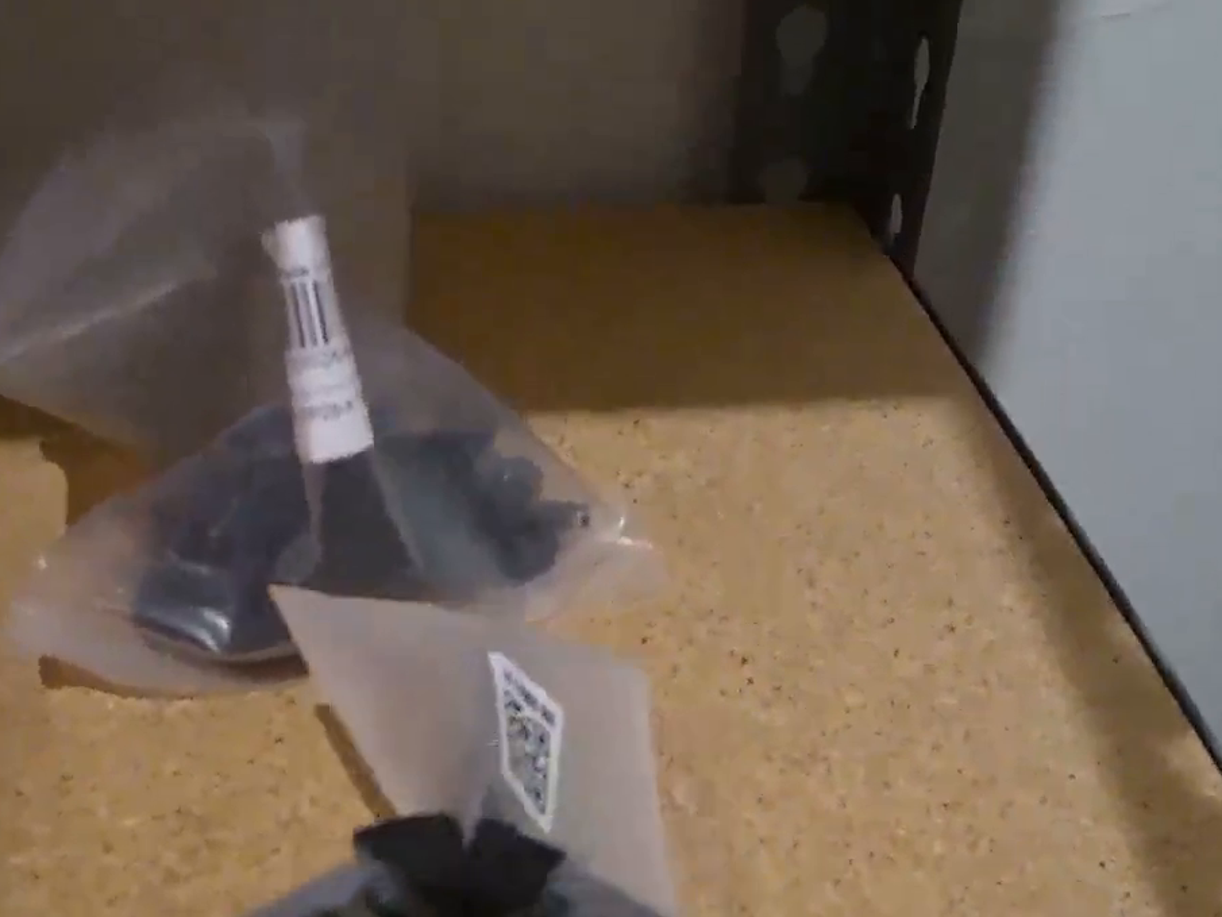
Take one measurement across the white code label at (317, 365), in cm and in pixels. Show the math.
Physical size ≈ 3.1 cm
Edges: (285, 224), (339, 459)
Apparent size = √((339 - 285)² + (459 - 224)²) = 241 px
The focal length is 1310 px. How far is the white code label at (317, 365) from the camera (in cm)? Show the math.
Distance from the camera = focal length · physical size / apparent size = 1310 · 3.1 / 241 = 16.9 cm
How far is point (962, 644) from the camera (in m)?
0.203
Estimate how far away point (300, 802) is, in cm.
18.1
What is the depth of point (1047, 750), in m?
0.185
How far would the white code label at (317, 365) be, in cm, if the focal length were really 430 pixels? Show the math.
Distance from the camera = focal length · physical size / apparent size = 430 · 3.1 / 241 = 5.5 cm
